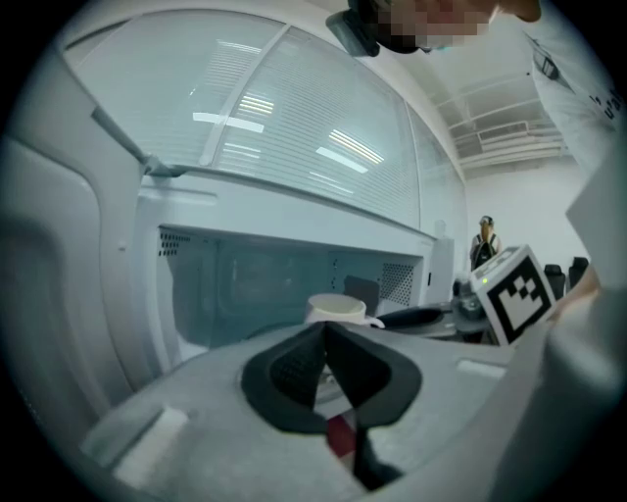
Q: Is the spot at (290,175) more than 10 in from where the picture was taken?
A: Yes
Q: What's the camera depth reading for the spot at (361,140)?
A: 24.4 in
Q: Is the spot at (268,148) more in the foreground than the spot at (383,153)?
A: Yes
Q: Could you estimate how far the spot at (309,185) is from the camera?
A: 19.2 in
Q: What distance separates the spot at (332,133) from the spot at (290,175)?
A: 12.1 in
